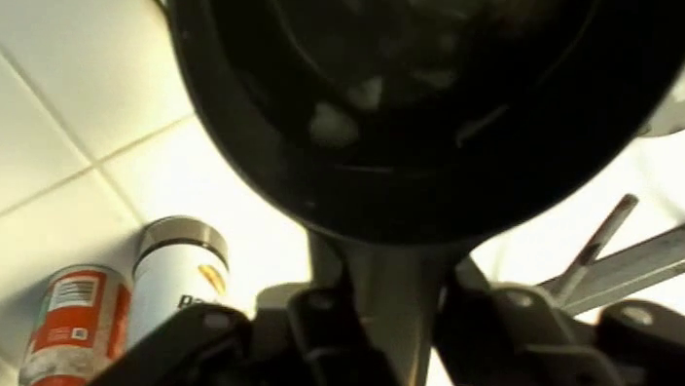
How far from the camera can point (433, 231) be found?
144 mm

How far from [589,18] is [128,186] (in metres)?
0.225

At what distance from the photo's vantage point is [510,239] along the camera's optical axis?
38.2 centimetres

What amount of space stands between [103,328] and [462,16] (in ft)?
0.743

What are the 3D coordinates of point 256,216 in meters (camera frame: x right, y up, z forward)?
(-0.041, -0.011, 0.339)

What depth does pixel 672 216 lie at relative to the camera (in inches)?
15.02

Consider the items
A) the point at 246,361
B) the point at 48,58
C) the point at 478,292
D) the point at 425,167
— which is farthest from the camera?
the point at 48,58

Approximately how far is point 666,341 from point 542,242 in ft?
0.880

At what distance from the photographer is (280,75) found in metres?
0.151

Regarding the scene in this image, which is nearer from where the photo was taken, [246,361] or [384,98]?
[246,361]

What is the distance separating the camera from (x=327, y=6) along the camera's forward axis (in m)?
0.150

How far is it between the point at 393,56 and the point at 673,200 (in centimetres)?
26.8

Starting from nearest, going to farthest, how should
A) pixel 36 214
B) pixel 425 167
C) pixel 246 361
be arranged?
pixel 246 361, pixel 425 167, pixel 36 214

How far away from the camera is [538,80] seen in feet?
0.516

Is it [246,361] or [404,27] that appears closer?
[246,361]

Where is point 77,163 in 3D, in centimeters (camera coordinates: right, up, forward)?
(-11.8, 1.3, 30.6)

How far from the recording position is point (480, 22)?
153 mm

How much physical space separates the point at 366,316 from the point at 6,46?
0.662 feet

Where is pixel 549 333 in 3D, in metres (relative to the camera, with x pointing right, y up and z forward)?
(0.033, -0.023, 0.123)

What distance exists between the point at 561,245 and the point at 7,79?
281mm

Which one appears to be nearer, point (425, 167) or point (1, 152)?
point (425, 167)

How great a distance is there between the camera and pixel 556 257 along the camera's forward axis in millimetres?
390

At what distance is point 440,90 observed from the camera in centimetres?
16.0
